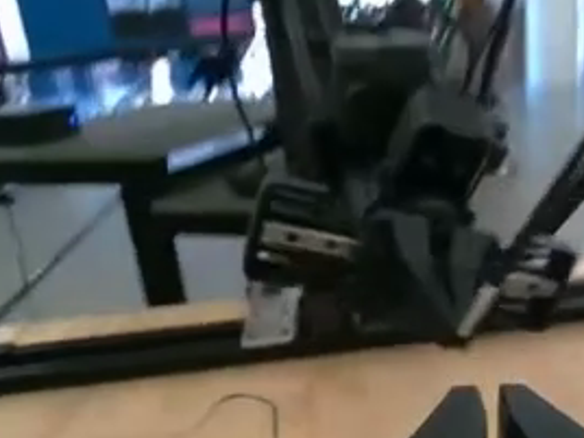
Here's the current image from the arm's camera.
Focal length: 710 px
how far away is the surface at <96, 219> from the camera in this shot 477.4 cm
what is the distance from camera to the surface at <9, 116> minus the distance to the surface at <312, 238> 90.4 cm
Depth-wise, the surface at <301, 208> or the surface at <317, 343>: which comes first? The surface at <301, 208>
Depth reading at the surface at <125, 356>? 73.0 cm
What is the depth value of the surface at <16, 299>? 353.7 cm
